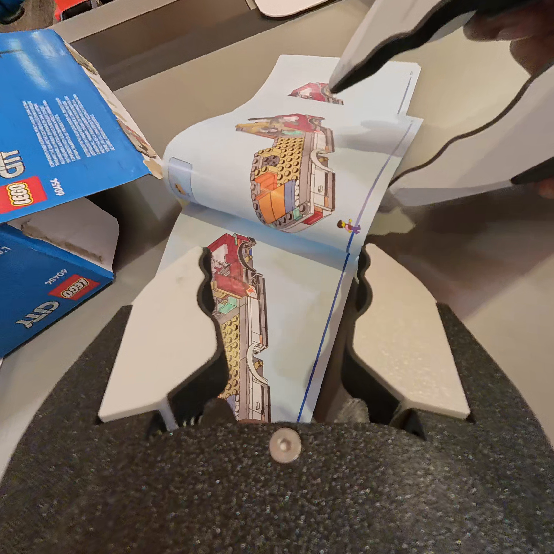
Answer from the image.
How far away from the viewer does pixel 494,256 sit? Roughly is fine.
Around 15 centimeters.

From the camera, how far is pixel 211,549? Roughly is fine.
I'd estimate 4 centimeters.

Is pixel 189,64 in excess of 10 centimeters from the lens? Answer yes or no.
Yes.

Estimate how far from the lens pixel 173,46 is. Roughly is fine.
Roughly 29 centimeters from the viewpoint.

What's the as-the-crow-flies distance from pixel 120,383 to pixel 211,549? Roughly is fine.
About 4 centimeters.

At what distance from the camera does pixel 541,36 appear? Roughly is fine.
11 centimeters or so.

